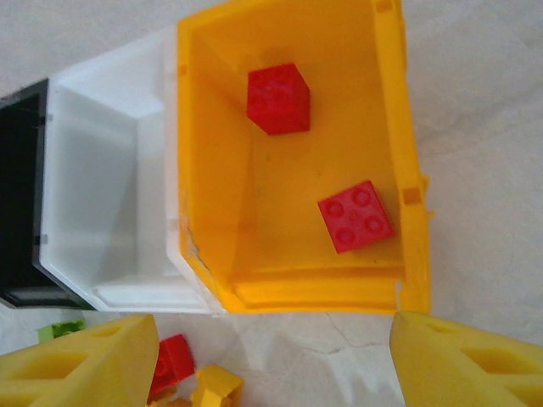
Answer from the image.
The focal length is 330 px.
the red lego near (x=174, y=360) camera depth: 24.3 cm.
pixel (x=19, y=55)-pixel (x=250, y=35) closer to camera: Pixel (x=250, y=35).
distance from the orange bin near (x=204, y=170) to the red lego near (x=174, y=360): 14.6 cm.
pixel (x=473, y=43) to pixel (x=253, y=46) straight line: 13.6 cm.
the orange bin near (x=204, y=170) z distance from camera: 19.8 cm.
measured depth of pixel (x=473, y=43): 20.4 cm.
